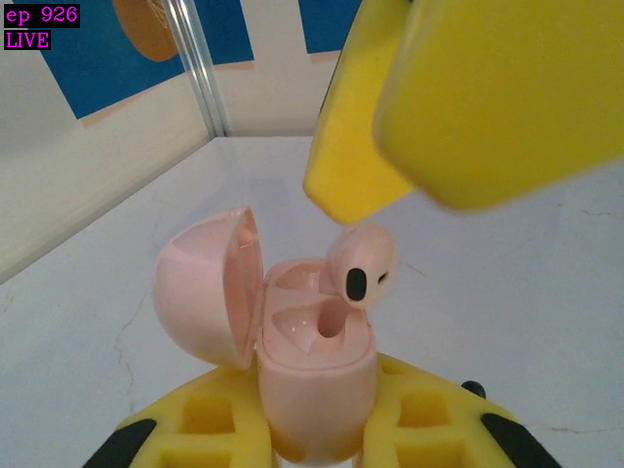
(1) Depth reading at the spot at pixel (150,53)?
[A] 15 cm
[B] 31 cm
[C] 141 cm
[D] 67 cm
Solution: [D]
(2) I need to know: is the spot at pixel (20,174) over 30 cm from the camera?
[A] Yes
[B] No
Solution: [A]
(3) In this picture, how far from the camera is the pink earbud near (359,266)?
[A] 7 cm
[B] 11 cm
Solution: [A]
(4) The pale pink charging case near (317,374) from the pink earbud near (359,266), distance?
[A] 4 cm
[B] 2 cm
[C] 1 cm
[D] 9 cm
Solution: [B]
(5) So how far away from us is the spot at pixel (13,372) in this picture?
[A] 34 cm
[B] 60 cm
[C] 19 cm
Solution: [A]
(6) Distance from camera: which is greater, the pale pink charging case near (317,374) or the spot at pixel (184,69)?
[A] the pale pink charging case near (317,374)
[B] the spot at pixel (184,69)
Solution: [B]
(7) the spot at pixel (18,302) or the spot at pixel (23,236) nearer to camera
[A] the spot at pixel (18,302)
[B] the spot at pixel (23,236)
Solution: [A]
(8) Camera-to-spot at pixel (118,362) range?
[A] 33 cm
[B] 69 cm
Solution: [A]
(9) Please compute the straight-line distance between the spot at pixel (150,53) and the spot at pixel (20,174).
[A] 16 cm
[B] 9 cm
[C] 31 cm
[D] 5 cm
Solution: [C]
